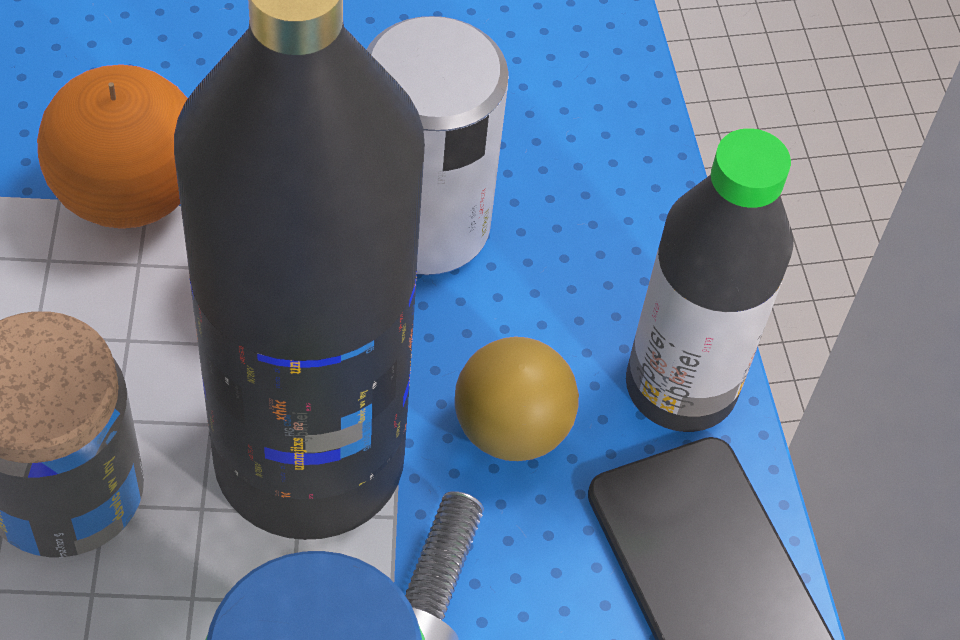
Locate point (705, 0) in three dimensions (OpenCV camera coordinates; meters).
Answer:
(0.282, -0.400, 2.242)

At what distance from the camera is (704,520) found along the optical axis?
0.813 m

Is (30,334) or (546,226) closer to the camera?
(30,334)

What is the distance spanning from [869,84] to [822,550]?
0.744 metres

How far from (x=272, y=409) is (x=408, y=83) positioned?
0.560 feet

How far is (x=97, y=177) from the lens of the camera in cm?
83.3

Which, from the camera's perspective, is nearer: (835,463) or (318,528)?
(318,528)

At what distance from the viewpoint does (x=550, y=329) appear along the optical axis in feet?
2.863

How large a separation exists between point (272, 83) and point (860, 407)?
3.368 feet

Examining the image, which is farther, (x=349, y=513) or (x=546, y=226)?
(x=546, y=226)

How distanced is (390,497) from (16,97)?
11.85 inches

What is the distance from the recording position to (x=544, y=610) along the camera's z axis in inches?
31.23

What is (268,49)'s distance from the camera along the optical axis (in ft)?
1.874

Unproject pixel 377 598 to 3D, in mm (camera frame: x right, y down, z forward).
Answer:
(-37, 100, 646)

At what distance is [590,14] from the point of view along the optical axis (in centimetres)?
98.5

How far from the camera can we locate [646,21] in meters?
0.985

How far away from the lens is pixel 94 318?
85.7cm
